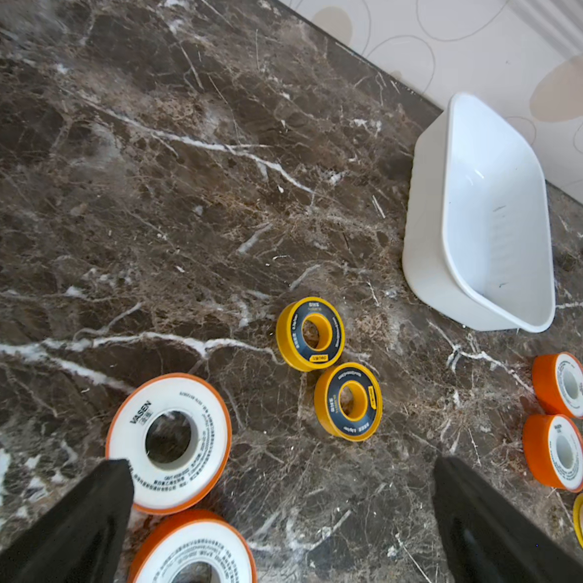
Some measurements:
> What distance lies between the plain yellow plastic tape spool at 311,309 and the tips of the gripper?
The gap is 7.1 inches.
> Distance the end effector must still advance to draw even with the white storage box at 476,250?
I'd say 13.2 inches.
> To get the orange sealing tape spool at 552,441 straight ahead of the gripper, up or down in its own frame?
It's down.
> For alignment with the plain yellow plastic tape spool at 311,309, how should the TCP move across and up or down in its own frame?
It's 1.0 inches right and 2.0 inches down.
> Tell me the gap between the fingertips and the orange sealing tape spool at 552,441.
15.6 inches.
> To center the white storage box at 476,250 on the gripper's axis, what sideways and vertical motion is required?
Move the gripper 9.9 inches right and 2.6 inches down.
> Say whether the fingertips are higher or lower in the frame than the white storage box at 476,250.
In the frame, the fingertips appear lower than the white storage box at 476,250.
